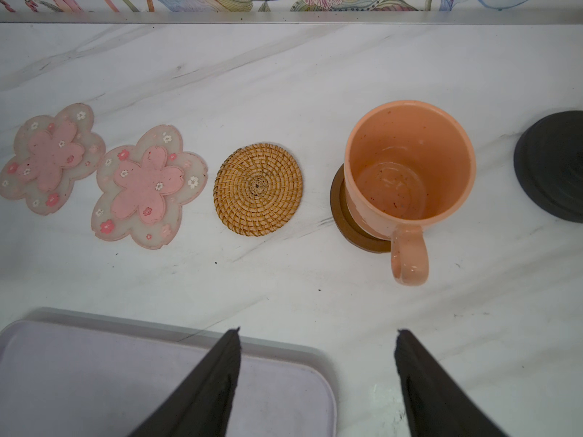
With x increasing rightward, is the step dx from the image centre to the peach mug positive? yes
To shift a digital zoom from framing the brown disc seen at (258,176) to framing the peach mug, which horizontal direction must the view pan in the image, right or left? right
